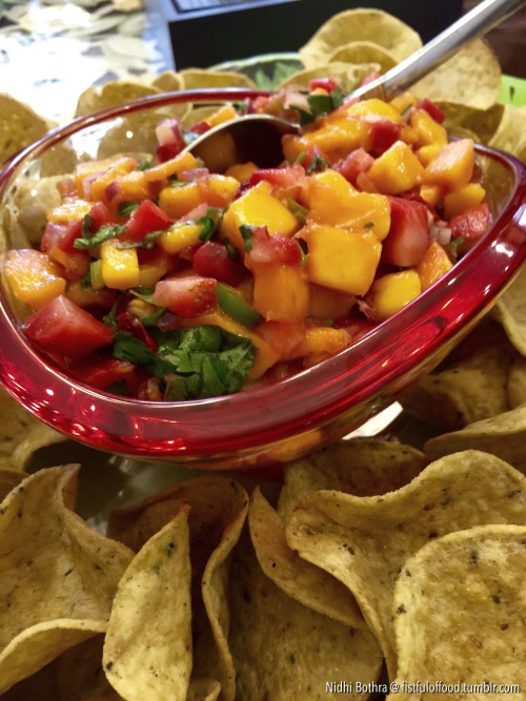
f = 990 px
Need the diced mango cube at pixel 346,205's length. -> 26 millimetres
